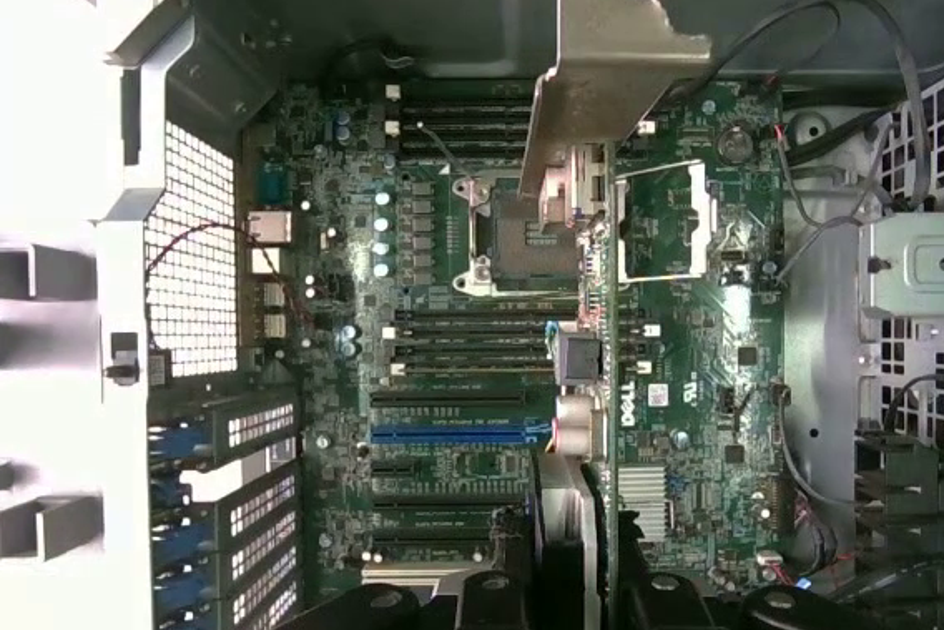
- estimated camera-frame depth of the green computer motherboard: 38 cm
